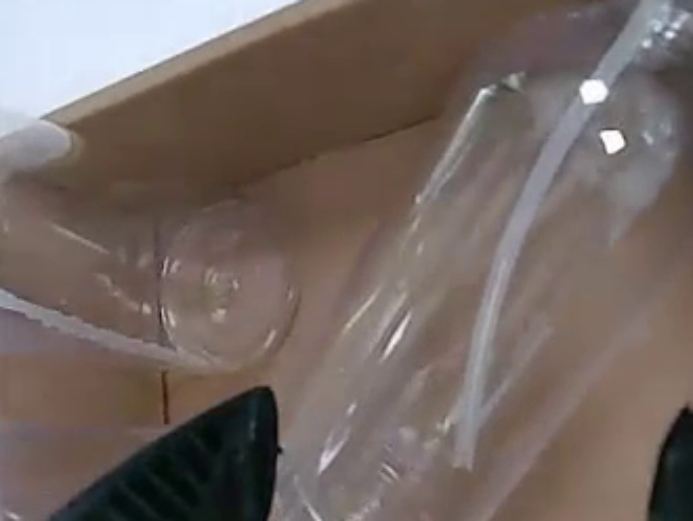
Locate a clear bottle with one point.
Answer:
(523, 276)

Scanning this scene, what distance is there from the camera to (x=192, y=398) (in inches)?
8.78

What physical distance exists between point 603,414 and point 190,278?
0.091 meters

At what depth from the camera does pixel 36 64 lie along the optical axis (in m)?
0.287

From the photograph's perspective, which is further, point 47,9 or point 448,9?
point 47,9

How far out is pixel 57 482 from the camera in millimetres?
153

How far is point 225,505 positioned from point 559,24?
0.097 m

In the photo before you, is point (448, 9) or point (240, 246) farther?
point (240, 246)

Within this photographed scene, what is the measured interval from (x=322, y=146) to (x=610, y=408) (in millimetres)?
82

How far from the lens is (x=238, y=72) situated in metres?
0.172

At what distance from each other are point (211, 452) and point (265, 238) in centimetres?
9.8

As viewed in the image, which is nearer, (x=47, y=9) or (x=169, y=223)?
(x=169, y=223)

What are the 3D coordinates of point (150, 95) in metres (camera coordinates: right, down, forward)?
(-0.036, -0.031, 0.176)

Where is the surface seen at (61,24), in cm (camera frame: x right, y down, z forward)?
(-8.5, -7.1, 28.4)

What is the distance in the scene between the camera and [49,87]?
282 millimetres

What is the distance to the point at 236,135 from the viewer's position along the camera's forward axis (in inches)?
7.77

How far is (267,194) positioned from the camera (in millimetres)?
220

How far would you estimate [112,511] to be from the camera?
0.106 metres
